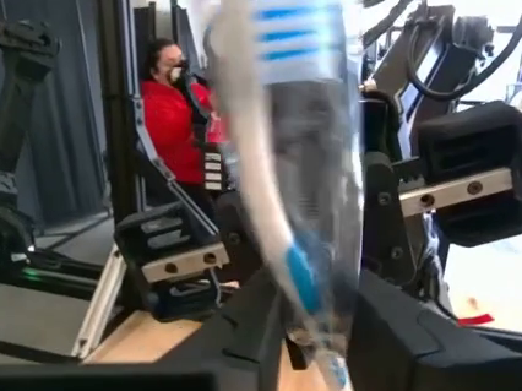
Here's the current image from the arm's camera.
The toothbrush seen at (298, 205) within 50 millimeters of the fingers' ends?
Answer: Yes
